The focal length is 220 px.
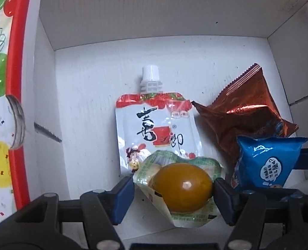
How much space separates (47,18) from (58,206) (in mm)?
158

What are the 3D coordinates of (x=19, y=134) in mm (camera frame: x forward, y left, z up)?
(103, 72, -4)

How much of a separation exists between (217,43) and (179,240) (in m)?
0.219

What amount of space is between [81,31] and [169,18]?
8.8 centimetres

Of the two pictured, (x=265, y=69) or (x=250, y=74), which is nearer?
(x=250, y=74)

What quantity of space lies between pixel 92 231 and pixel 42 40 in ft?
0.542

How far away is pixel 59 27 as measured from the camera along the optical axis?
0.181m

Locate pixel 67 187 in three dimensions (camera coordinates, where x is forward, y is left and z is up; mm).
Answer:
(189, 80, -57)

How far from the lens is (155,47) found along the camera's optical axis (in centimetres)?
23.2

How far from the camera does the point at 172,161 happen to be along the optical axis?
0.156 m

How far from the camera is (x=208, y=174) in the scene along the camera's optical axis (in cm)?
14.3

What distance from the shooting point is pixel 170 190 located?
0.442ft

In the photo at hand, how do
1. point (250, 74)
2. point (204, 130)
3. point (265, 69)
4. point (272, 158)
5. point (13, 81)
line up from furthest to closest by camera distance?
point (265, 69), point (204, 130), point (250, 74), point (272, 158), point (13, 81)

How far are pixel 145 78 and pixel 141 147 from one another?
0.223ft

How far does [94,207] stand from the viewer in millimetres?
87

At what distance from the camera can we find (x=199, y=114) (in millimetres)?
221

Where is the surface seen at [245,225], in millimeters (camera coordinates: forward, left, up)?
(68, -31, -35)

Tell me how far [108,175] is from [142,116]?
0.065 metres

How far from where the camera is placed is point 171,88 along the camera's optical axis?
0.743 feet

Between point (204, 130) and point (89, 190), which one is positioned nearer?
point (89, 190)

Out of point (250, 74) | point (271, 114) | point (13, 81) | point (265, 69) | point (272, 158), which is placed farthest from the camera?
point (265, 69)

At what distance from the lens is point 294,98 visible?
0.236m

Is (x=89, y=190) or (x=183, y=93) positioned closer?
(x=89, y=190)
